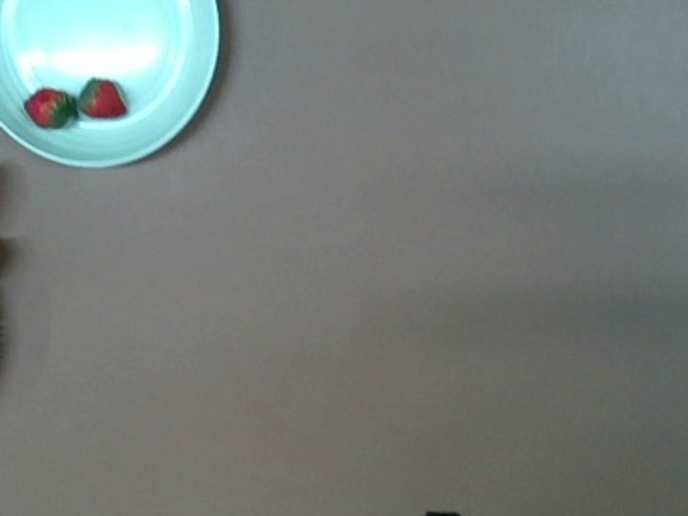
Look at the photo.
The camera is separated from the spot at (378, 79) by 0.557 m.
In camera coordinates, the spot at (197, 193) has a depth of 0.569 m.
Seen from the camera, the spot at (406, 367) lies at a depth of 0.600 m.
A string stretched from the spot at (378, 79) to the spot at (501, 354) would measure 0.239 m.
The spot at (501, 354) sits 0.601 m from the camera.
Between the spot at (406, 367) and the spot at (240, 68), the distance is 0.272 m.
